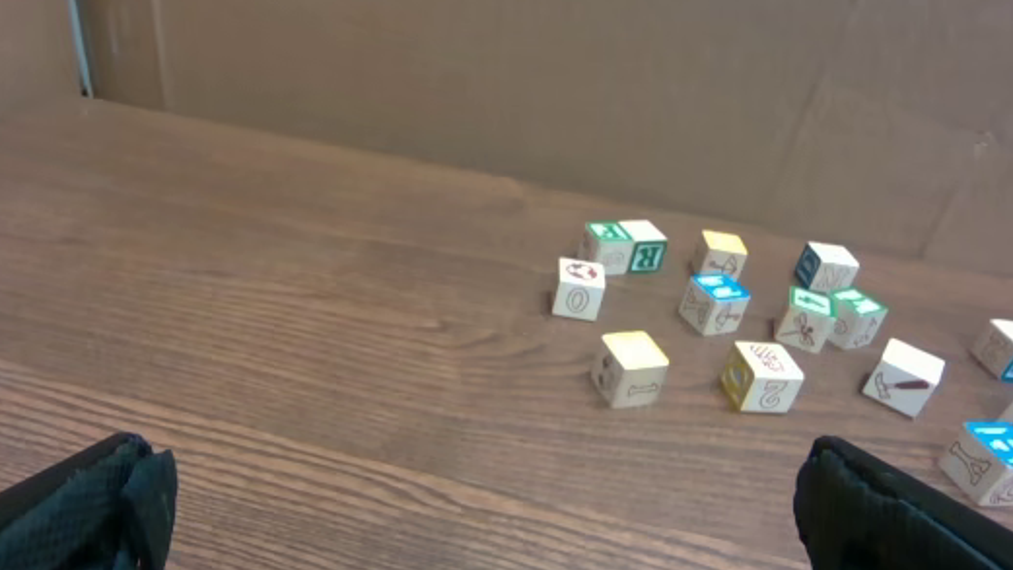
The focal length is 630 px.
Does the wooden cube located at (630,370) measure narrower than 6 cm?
Yes.
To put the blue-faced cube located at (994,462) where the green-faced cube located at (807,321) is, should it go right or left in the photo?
Left.
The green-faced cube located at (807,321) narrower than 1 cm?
No.
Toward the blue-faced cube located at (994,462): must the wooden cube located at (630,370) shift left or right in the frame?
Right.
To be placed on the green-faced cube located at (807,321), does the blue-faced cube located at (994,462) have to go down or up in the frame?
Up.
